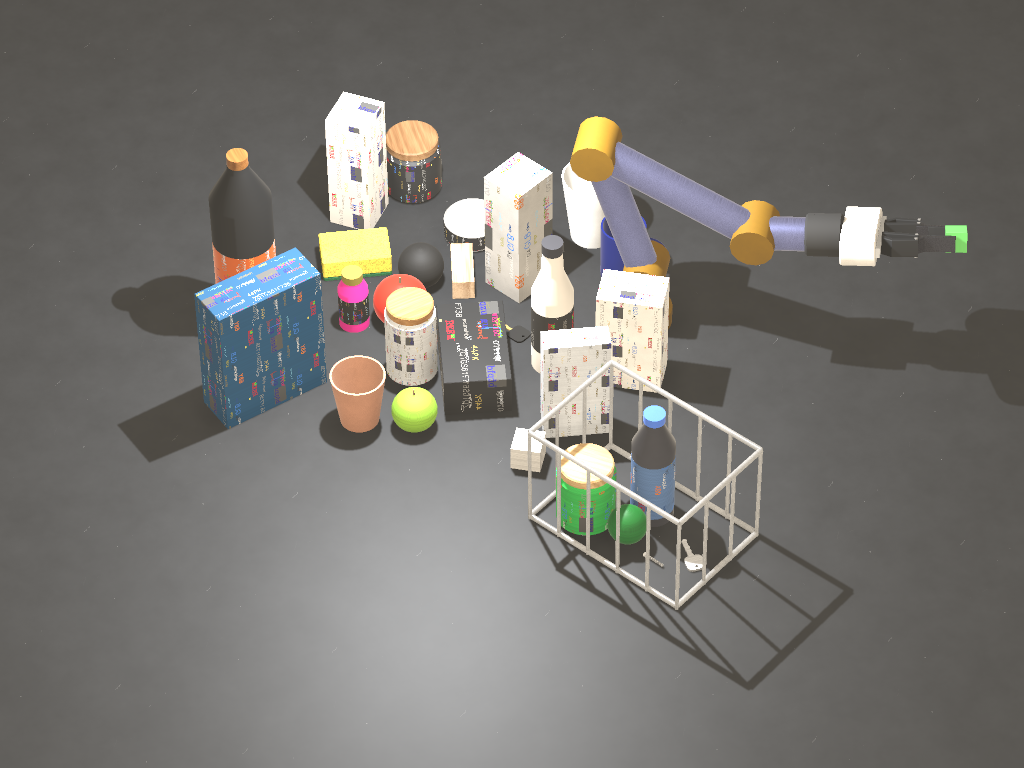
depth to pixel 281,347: 541 cm
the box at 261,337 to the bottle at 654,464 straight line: 58 cm
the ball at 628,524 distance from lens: 526 cm
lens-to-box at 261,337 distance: 538 cm
